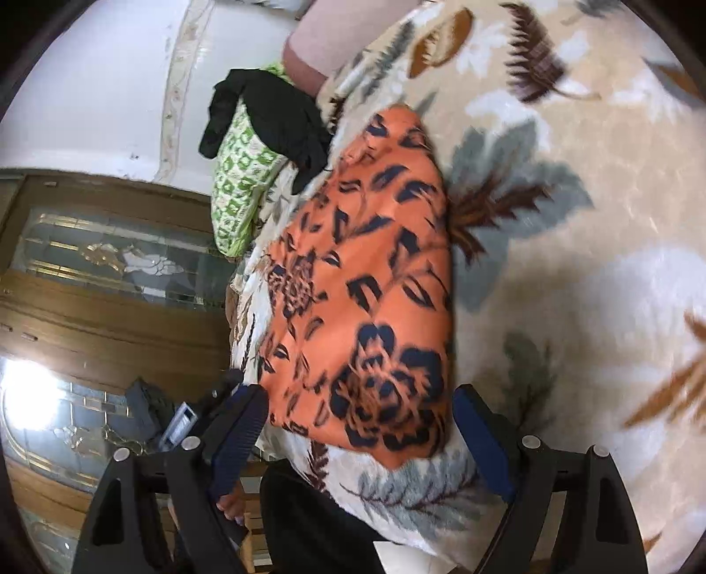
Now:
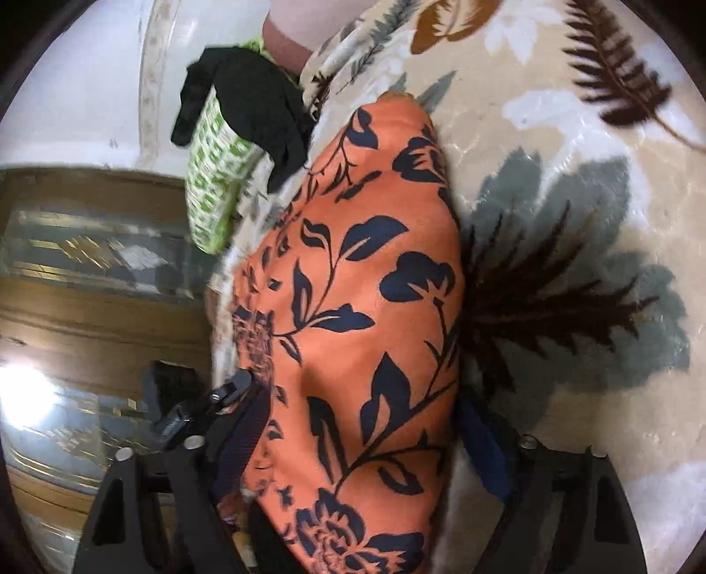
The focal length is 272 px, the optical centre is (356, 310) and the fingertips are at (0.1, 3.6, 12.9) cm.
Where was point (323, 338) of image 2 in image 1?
[358, 241]
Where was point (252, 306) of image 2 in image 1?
[289, 260]
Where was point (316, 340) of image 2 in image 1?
[352, 244]
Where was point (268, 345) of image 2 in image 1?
[309, 271]
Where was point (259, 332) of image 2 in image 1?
[298, 271]
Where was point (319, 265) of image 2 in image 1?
[353, 201]
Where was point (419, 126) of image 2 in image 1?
[414, 124]
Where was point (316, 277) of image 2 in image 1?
[351, 209]
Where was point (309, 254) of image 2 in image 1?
[345, 198]
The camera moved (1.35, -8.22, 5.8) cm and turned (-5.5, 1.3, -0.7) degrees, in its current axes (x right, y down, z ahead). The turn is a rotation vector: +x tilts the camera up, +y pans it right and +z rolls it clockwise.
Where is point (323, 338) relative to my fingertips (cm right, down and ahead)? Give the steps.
Match in image 1: (358, 241)
Lens distortion: small
Corrected for the turn = (358, 241) rotated by (5.5, -1.3, 0.7) degrees = (353, 212)
Disparity in y = 212 − 338 = -126 px
Pixels from centre = 212 − 310 = -98 px
Depth = (focal length × move down − pixels from centre × move ahead) / disparity = (272 × (-8.22) − (-98) × 5.8) / (-126) = (-2235.84 − (-568.4)) / (-126) = -1667.44 / (-126) = 13.2 cm
Right of the camera = (x − centre x) × depth / focal length = (323 − 356) × 13.2 / 272 = -1.6 cm
Down from the camera = (y − centre y) × depth / focal length = (338 − 310) × 13.2 / 272 = 1.4 cm
Offset = (right, down, depth) − fingertips = (-1.6, 1.4, 13.2) − (0.1, 3.6, 12.9) = (-1.7, -2.2, 0.3) cm
Between the fingers? no
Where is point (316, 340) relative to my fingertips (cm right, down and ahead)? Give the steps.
Match in image 1: (352, 244)
Lens distortion: small
Corrected for the turn = (352, 244) rotated by (5.5, -1.3, 0.7) degrees = (347, 215)
Disparity in y = 215 − 340 = -125 px
Pixels from centre = 215 − 310 = -95 px
Depth = (focal length × move down − pixels from centre × move ahead) / disparity = (272 × (-8.22) − (-95) × 5.8) / (-125) = (-2235.84 − (-551)) / (-125) = -1684.84 / (-125) = 13.5 cm
Right of the camera = (x − centre x) × depth / focal length = (316 − 356) × 13.5 / 272 = -2.0 cm
Down from the camera = (y − centre y) × depth / focal length = (340 − 310) × 13.5 / 272 = 1.5 cm
Offset = (right, down, depth) − fingertips = (-2.0, 1.5, 13.5) − (0.1, 3.6, 12.9) = (-2.1, -2.1, 0.6) cm
Between the fingers? no
